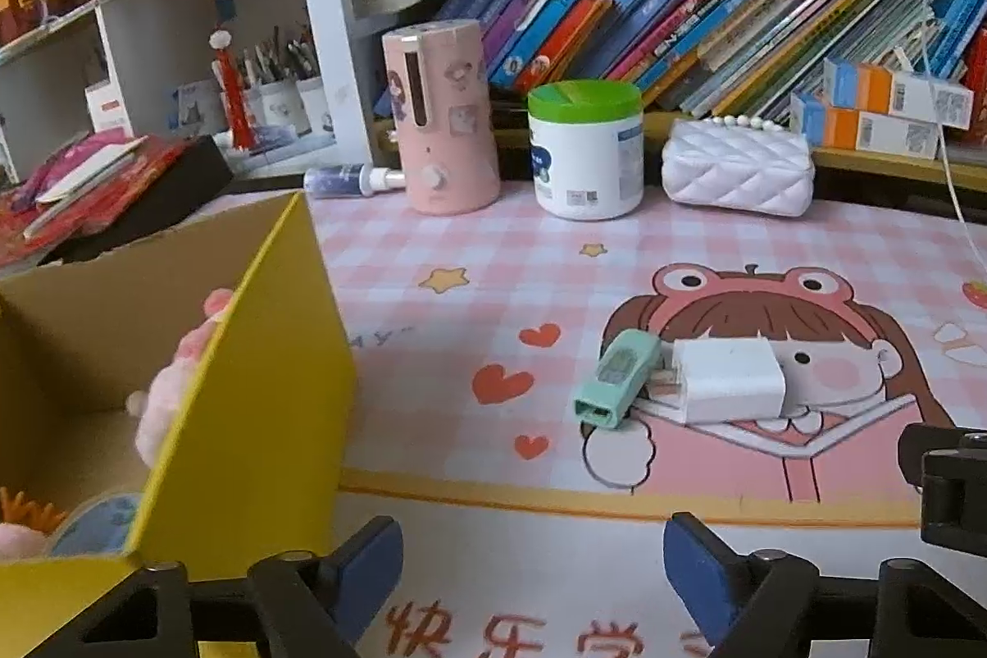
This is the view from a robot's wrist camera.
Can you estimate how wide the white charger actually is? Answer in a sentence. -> In reality, the white charger is 55 mm wide.
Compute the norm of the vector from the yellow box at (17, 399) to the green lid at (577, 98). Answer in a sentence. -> In the real scene, the yellow box at (17, 399) and the green lid at (577, 98) are separated by 456 mm, point to point.
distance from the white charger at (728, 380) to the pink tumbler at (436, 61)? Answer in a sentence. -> The white charger at (728, 380) and the pink tumbler at (436, 61) sit about 334 mm from each other.
